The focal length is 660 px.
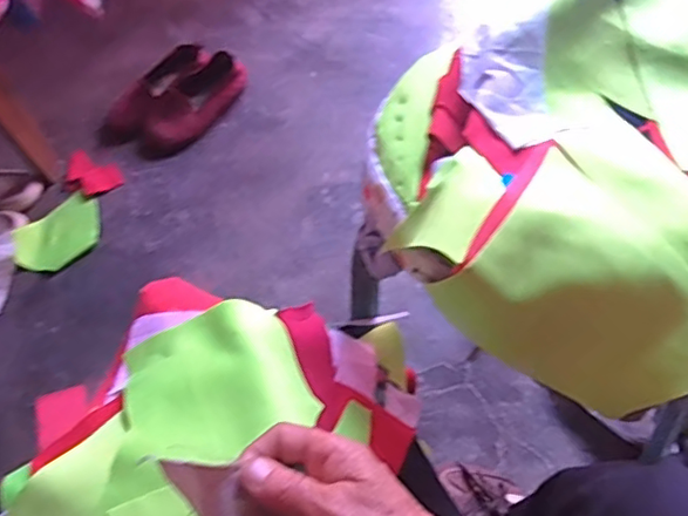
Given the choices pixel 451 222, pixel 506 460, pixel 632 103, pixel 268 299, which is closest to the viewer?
pixel 451 222

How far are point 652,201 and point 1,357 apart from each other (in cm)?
80.8

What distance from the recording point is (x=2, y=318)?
913 millimetres

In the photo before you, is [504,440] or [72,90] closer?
[504,440]

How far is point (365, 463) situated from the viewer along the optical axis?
319mm

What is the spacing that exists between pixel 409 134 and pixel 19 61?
0.91 meters

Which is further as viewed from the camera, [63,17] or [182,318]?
[63,17]

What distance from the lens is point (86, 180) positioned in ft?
3.38

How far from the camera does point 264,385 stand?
0.48 m

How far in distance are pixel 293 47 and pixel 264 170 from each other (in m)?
0.28

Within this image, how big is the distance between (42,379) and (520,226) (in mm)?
685

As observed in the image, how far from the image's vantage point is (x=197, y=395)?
476 mm

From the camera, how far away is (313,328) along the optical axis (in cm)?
53.4

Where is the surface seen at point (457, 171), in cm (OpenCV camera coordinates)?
(7.9, -6.0, 46.1)

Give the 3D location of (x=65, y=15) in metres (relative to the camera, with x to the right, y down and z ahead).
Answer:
(-0.496, -0.430, 1.176)

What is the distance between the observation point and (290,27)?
120.7 centimetres

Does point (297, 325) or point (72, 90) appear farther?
point (72, 90)

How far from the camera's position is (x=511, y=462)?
2.545 ft

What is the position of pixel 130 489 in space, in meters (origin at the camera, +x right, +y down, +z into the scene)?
(-0.140, 0.152, 0.435)

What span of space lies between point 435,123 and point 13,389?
66.1 cm

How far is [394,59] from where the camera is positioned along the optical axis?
116.1cm

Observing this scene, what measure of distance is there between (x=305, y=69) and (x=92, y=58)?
40.0 cm

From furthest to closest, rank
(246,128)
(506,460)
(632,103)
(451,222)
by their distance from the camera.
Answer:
(246,128)
(506,460)
(632,103)
(451,222)
